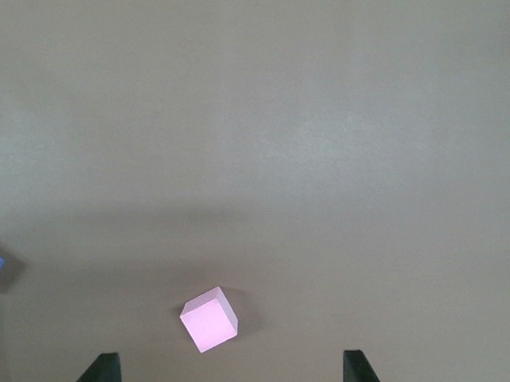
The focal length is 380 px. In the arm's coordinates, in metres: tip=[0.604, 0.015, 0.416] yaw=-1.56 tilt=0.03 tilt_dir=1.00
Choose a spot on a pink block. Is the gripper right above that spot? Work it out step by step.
Pink block: at (209, 318)
Going straight down, the gripper lands at: (255, 230)
Offset right in the image ≈ -0.064 m
Offset up in the image ≈ -0.117 m
Image right, in the arm's axes = (cos(yaw), sin(yaw)) = (cos(-1.56), sin(-1.56)) = (0.011, -1.000)
Image up, in the arm's axes = (-sin(yaw), cos(yaw)) = (1.000, 0.011)
Move = offset right · image right + offset up · image up = -0.064 · (0.011, -1.000) + (-0.117) · (1.000, 0.011) = (-0.118, 0.063) m
Goal = tip + move = (0.604, 0.015) + (-0.118, 0.063) = (0.486, 0.078) m
Length of the move = √((-0.118)² + 0.063²) = 0.134 m
Lined up (within 0.02 m)? 0.134 ≥ 0.02, so no
